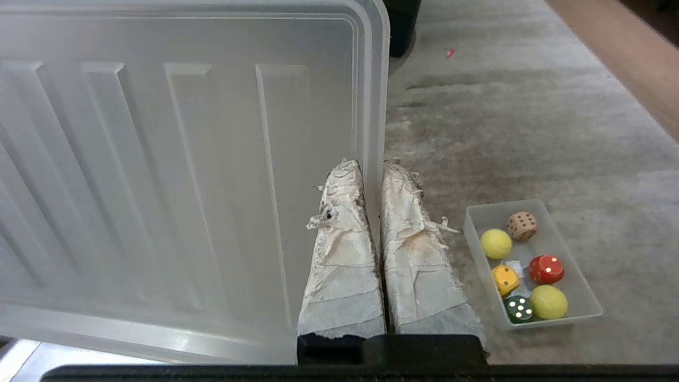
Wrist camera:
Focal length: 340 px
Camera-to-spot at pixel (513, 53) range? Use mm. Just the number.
1277

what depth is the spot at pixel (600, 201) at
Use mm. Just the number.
859

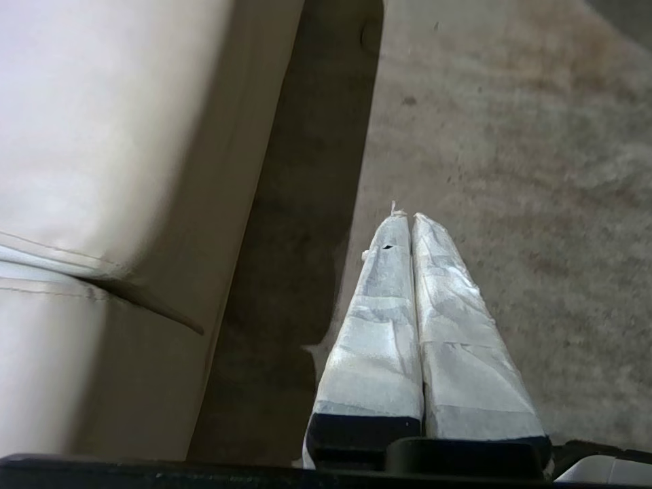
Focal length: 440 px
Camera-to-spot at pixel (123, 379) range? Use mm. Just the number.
301

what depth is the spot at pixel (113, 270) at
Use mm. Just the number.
281

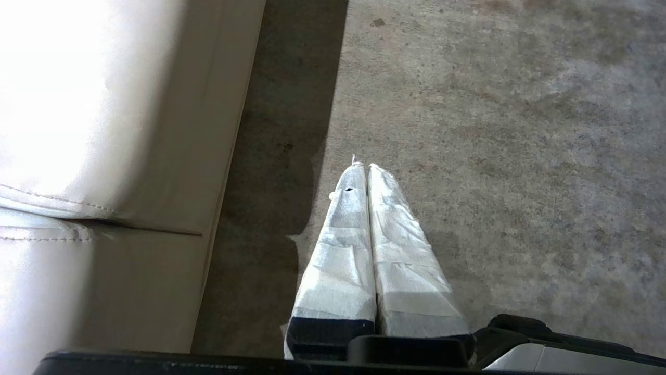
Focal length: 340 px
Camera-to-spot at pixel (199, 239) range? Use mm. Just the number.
423

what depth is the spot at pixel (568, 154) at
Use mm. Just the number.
679

